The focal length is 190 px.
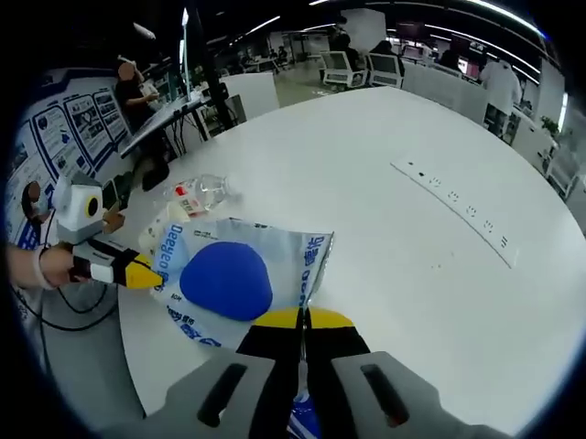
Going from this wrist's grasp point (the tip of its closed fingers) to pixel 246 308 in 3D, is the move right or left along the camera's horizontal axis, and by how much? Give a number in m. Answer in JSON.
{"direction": "left", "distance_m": 0.055}

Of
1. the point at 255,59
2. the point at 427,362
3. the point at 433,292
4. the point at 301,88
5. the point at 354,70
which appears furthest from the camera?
the point at 255,59

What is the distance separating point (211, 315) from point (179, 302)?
1.90 inches

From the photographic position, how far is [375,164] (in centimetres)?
32.1

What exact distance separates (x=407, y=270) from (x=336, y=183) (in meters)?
0.172

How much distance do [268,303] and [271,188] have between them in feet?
0.701

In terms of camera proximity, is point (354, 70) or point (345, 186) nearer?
point (345, 186)

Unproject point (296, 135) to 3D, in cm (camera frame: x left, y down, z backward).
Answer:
(1.3, -20.4, -42.4)

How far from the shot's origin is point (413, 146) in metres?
0.349

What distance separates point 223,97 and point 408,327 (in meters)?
0.732

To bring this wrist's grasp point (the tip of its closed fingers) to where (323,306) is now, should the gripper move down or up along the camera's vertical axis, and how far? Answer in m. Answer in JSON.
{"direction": "down", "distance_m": 0.034}

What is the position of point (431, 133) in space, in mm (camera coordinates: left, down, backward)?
(-341, -231, -383)

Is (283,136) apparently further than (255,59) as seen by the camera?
No

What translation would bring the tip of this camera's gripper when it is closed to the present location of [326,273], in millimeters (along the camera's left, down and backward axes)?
(-17, 4, -84)

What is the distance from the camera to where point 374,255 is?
216 millimetres

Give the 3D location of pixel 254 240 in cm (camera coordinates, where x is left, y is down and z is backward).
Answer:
(4.7, 1.8, -18.8)

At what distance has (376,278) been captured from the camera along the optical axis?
0.198 m

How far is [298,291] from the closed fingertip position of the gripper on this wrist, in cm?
1.5

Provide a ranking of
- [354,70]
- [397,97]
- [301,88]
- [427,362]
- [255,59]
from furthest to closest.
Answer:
[255,59] → [301,88] → [354,70] → [397,97] → [427,362]

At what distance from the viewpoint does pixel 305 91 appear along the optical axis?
126.73 inches

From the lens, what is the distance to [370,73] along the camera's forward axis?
2.054 metres

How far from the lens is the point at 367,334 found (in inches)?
6.40

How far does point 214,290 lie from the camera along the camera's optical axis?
0.157m

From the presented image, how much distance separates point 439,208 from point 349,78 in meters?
2.766

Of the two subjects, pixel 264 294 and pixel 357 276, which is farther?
pixel 357 276

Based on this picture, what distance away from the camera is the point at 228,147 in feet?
1.461

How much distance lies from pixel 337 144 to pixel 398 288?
0.307m
